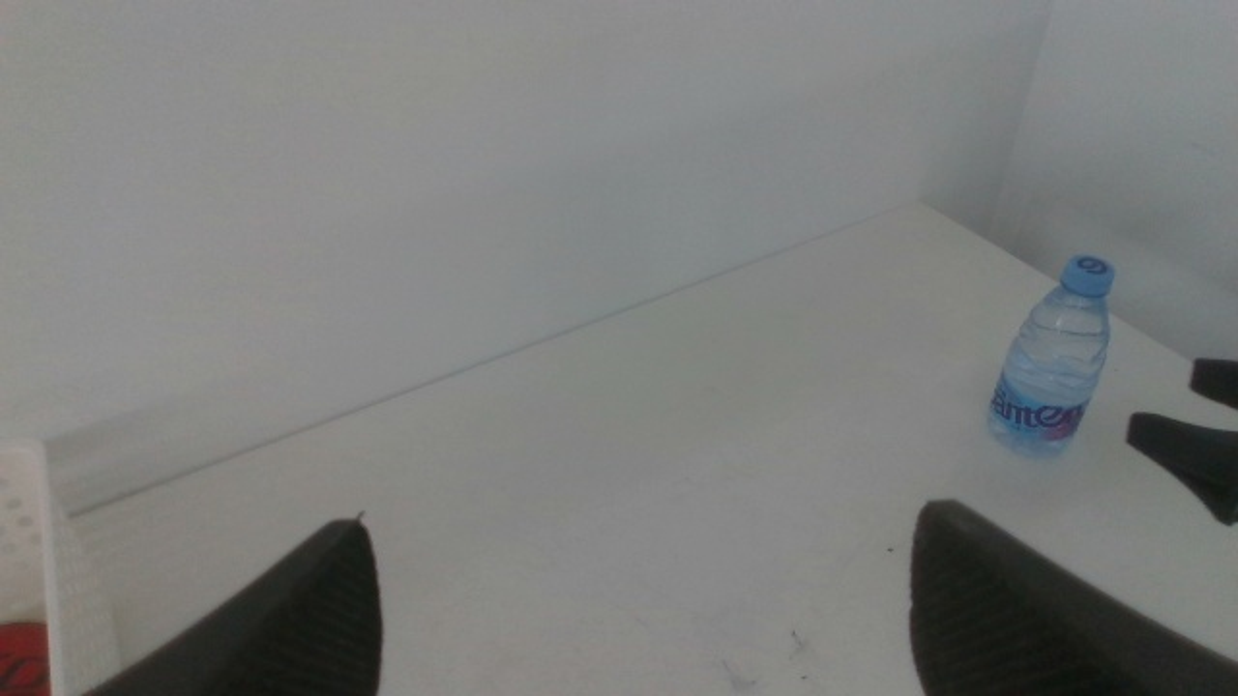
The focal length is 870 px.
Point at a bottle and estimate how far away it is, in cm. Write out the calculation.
Location: (1055, 358)
Opposite edges: (1019, 450), (1096, 258)
Size in pixels = sqrt((1096 - 1019)^2 + (450 - 258)^2) = 207 px
Real size ≈ 15.6 cm
Distance from the camera = focal length * real size / size in pixels = 870 * 15.6 / 207 = 65.6 cm
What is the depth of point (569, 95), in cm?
66.1
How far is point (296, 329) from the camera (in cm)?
66.4
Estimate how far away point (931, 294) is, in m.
0.838
